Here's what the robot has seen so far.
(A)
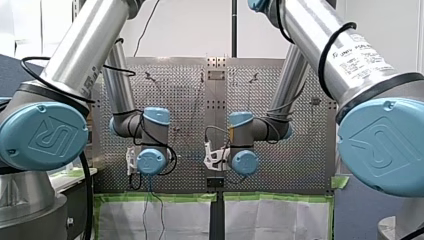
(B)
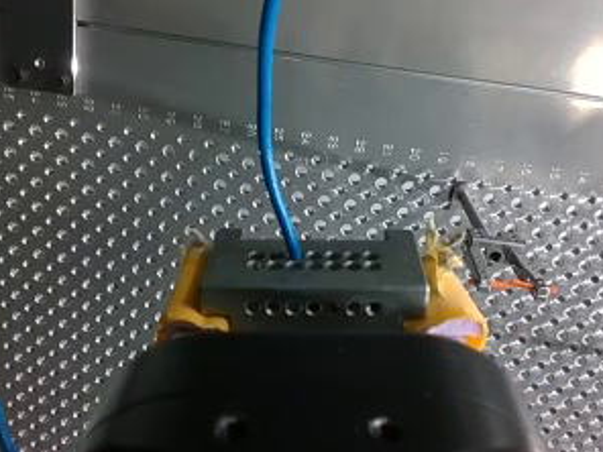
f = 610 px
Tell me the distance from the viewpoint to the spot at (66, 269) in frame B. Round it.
50 centimetres
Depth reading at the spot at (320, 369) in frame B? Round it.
8 centimetres
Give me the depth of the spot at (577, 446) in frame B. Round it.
51 centimetres
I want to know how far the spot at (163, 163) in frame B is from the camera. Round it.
46 centimetres
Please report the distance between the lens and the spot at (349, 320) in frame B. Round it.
11 centimetres
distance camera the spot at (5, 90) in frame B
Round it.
45 centimetres
